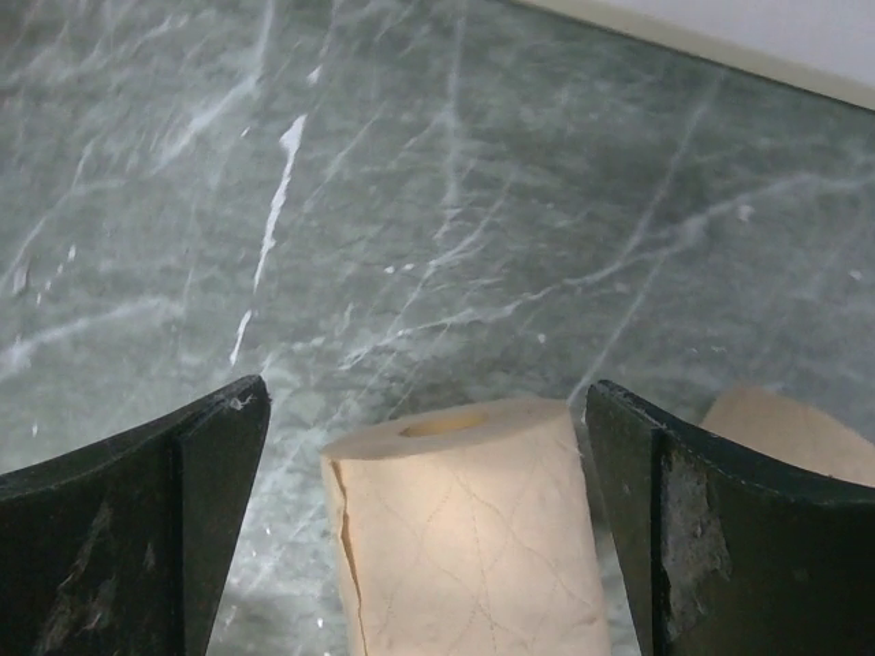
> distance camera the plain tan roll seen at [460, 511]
Approx. 195 mm.
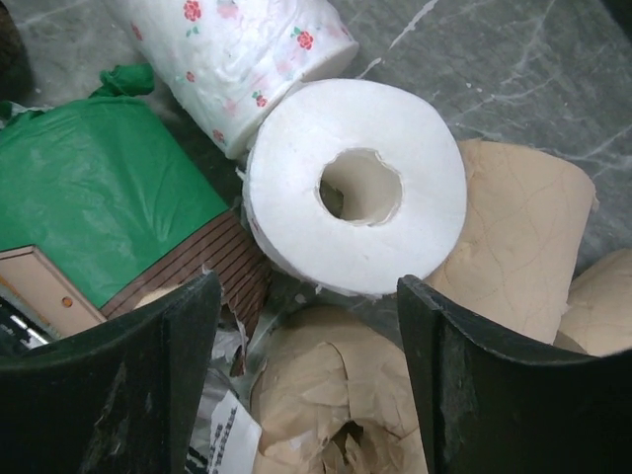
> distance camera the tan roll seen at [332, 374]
Approx. 182 mm.
